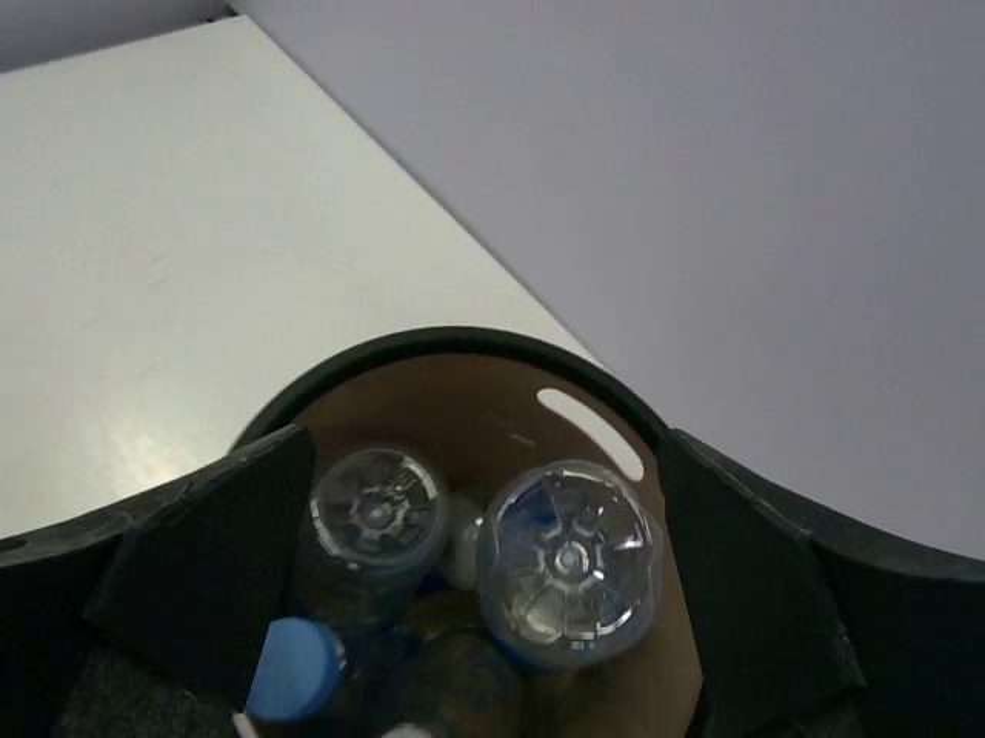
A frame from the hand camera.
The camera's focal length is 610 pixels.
how much do we shift the wrist sideways to center the fingers on the bottle near column 374, row 526

4.8 cm left.

4.6 cm forward along the gripper axis — would that still leave it short of the bottle near column 374, row 526? (yes/no)

No.

